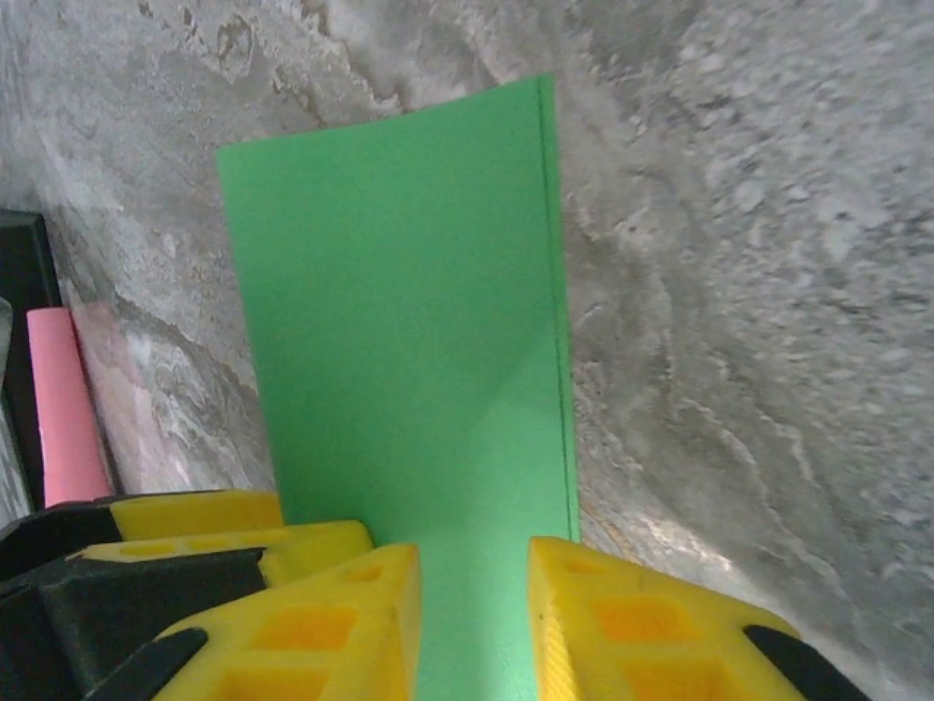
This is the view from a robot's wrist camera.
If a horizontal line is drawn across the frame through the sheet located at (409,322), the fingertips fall below it.
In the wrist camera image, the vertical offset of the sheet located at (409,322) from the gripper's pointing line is 21 mm up.
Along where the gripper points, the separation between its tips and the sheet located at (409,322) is 54 mm.
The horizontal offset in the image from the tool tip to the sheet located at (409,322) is 15 mm left.
